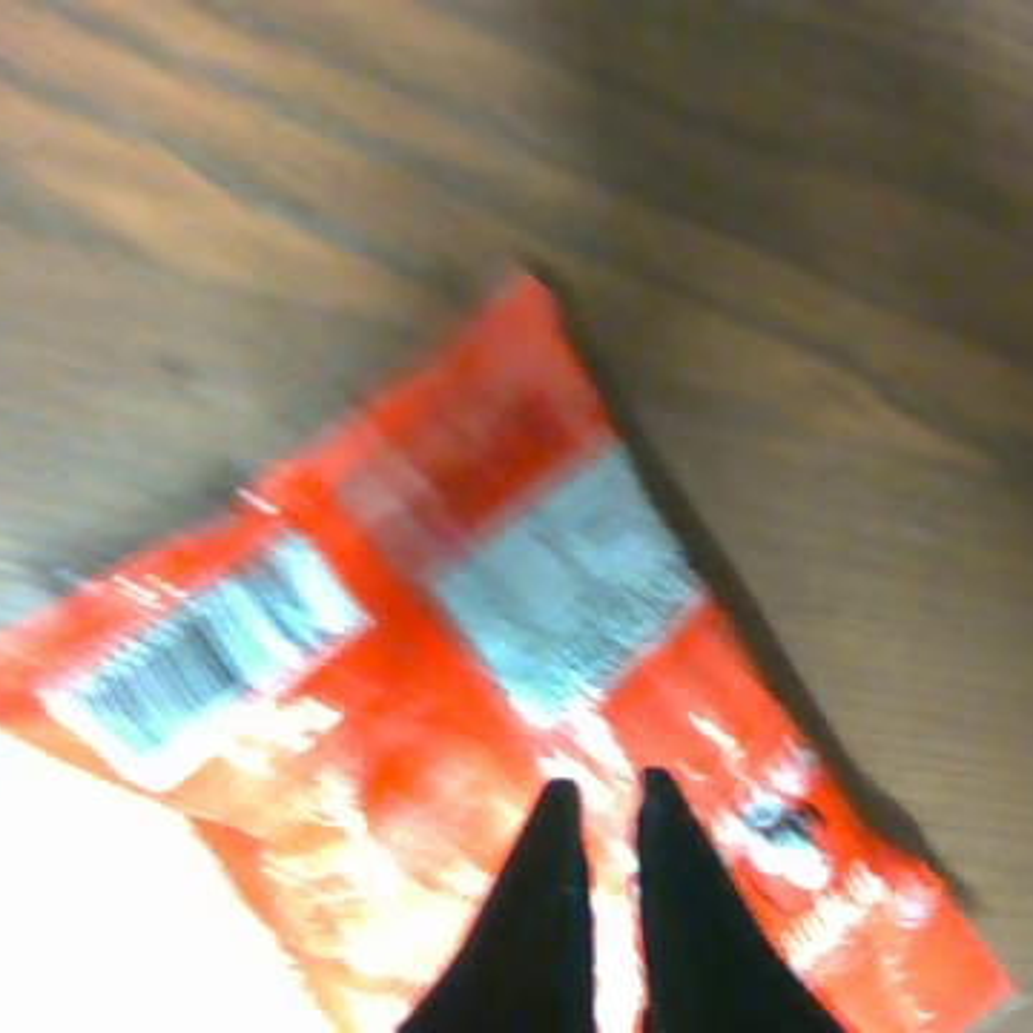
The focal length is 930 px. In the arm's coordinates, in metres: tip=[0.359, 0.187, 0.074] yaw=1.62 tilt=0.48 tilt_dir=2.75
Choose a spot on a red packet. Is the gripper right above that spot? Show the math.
Red packet: at (434, 635)
Spot straight below the gripper: (517, 737)
Gap right in the image: about -0.012 m
Gap up in the image: about 0.017 m
Image right, in the arm's axes = (cos(yaw), sin(yaw)) = (cos(1.62), sin(1.62)) = (-0.049, 0.999)
Image up, in the arm's axes = (-sin(yaw), cos(yaw)) = (-0.999, -0.049)
Move = gap right * image right + gap up * image up = -0.012 * (-0.049, 0.999) + 0.017 * (-0.999, -0.049) = (-0.016, -0.013) m
Goal = tip + move = (0.359, 0.187) + (-0.016, -0.013) = (0.343, 0.174) m
Distance to move = sqrt((-0.016)^2 + (-0.013)^2) = 0.021 m
Lined up (within 0.02 m)? 0.021 >= 0.02, so no
